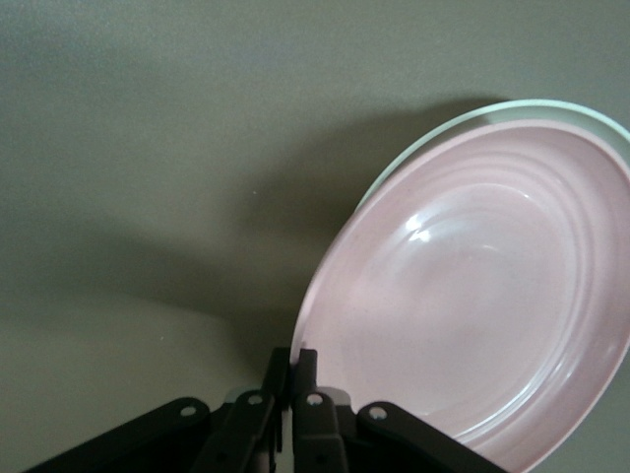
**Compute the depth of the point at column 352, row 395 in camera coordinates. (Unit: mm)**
roughly 180 mm

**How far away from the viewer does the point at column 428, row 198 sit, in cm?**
roughly 14.8 cm

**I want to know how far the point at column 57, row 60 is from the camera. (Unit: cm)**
roughly 16.6 cm

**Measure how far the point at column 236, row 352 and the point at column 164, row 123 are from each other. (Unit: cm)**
roughly 12.9 cm

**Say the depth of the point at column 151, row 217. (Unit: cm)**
roughly 19.2 cm

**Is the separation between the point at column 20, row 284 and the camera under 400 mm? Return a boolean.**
true

